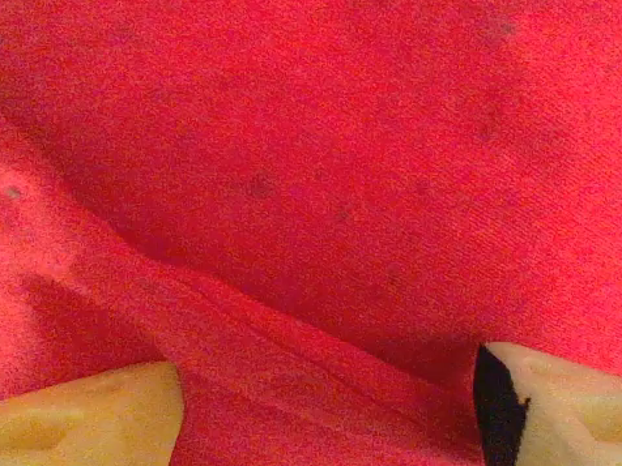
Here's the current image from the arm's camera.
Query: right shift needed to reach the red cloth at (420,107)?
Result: Yes.
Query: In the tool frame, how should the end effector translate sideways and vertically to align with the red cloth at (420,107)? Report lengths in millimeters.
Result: Right: 15 millimeters, then up: 47 millimeters.
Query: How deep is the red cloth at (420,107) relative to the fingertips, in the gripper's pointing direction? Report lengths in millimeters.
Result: Approx. 10 millimeters.
